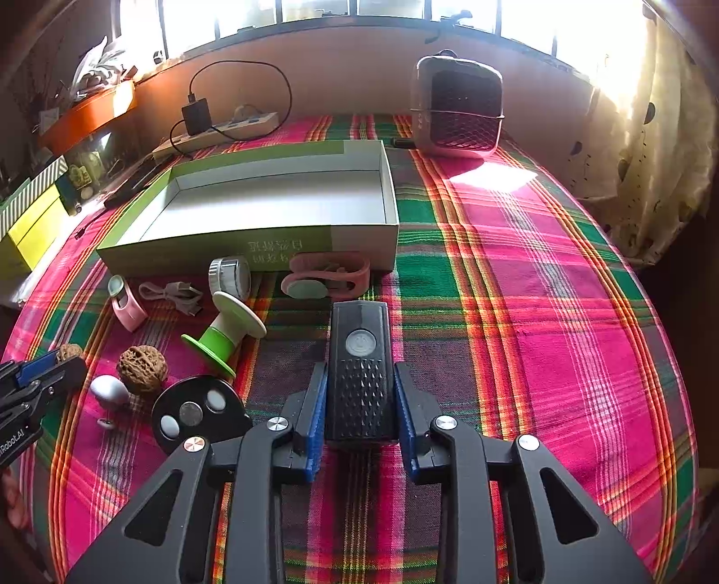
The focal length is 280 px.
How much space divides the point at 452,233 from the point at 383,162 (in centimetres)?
8.7

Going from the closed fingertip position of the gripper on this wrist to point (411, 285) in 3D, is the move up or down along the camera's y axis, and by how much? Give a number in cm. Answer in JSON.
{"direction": "up", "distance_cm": 4.6}

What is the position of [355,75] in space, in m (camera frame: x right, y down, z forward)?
(-0.004, -0.426, 0.393)

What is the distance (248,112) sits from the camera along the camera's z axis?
0.41m

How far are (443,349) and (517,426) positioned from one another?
5.7 centimetres

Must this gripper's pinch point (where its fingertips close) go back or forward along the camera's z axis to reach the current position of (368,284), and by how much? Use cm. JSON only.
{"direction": "forward", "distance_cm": 2.6}

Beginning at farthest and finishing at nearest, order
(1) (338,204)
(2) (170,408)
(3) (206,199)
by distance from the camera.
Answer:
(3) (206,199)
(1) (338,204)
(2) (170,408)

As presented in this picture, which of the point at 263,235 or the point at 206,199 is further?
the point at 206,199

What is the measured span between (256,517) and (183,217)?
267 mm

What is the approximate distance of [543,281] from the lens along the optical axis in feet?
0.54

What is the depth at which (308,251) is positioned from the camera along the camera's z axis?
0.16 m

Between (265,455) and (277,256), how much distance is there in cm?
12.2

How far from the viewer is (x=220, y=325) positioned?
4.69 inches

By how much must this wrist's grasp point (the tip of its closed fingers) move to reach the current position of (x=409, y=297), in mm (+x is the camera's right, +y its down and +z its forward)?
(29, -39, 29)

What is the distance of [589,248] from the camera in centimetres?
19.3

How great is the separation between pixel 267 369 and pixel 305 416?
0.06 m

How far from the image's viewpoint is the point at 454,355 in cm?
13.4

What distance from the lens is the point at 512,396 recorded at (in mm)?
118

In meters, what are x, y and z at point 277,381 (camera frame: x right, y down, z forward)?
(-0.039, 0.039, 0.127)

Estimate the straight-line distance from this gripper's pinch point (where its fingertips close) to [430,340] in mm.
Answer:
42

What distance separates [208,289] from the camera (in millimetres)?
162

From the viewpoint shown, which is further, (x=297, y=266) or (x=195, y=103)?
(x=195, y=103)

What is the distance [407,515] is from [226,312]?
122 mm

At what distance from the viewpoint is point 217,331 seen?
0.382 ft

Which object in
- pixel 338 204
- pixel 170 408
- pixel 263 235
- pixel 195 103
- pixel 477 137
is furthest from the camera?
pixel 195 103

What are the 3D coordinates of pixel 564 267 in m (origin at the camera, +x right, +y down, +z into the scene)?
(0.165, -0.028, 0.176)

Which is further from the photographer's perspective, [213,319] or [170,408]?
[213,319]
